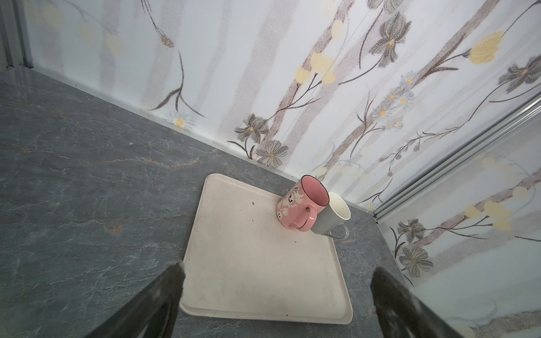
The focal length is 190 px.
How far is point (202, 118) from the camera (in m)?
0.532
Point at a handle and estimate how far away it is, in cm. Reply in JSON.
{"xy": [346, 230], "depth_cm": 47.4}
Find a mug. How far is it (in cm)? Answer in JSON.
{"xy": [305, 201], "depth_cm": 42.5}
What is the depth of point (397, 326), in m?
0.069
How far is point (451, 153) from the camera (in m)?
0.708
